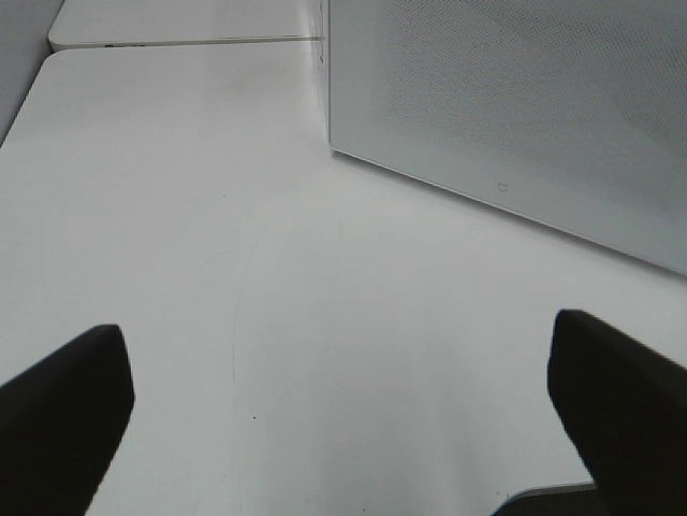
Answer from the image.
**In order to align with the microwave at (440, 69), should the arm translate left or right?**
right

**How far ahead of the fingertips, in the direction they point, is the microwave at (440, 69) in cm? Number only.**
30.8

